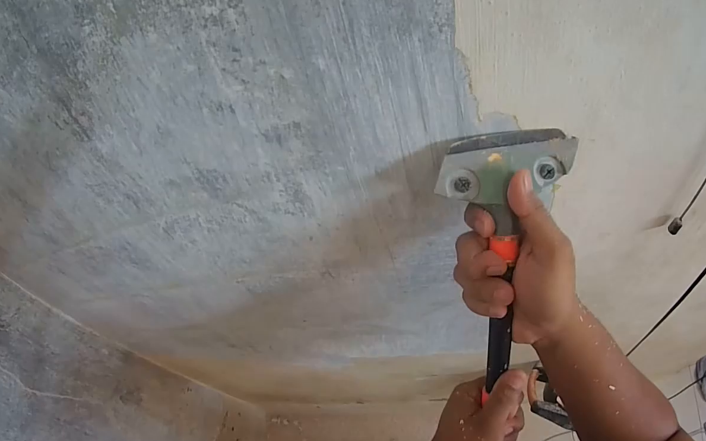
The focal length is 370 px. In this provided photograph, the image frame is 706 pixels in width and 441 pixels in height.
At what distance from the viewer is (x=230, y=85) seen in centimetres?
21.4

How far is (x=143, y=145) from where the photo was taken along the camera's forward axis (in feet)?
0.828

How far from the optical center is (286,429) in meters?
1.289

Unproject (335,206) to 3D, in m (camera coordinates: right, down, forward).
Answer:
(-0.015, -0.012, 0.309)

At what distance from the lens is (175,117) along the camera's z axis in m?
0.233

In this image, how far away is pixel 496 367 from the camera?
10.20 inches

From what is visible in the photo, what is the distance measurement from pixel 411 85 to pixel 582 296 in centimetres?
41.3

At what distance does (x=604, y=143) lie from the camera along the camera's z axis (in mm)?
221

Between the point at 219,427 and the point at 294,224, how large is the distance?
109.9 cm

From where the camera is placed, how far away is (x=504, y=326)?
9.81 inches

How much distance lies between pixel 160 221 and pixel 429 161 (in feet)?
0.863

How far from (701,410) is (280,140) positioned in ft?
6.314

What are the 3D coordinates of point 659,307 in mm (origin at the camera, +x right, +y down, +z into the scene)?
(527, 133, 453)

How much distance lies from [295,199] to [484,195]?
152mm

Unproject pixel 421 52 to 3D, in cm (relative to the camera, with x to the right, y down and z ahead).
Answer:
(3.6, -9.7, 19.1)

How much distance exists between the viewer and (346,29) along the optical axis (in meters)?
0.183

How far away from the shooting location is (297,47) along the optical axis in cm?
19.4
